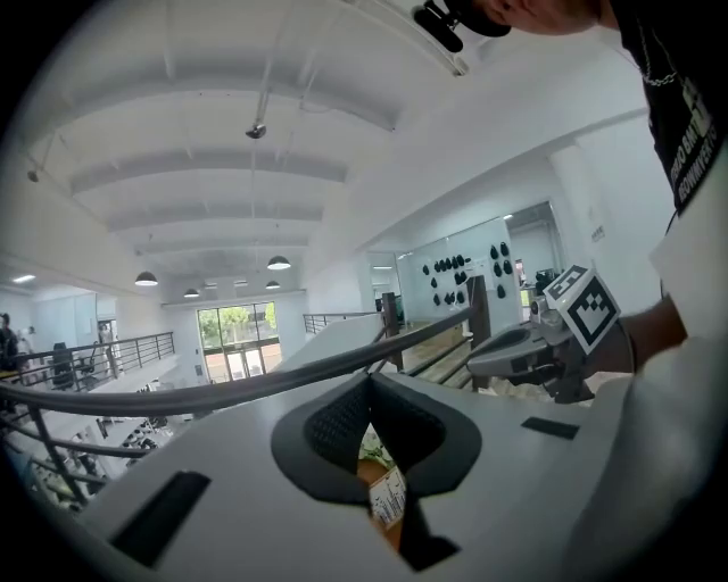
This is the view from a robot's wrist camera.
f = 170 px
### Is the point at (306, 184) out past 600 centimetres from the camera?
No

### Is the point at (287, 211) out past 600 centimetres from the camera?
No

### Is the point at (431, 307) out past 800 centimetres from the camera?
No

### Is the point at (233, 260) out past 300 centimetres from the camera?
Yes

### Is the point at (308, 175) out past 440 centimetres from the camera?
No

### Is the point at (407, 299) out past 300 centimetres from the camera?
Yes

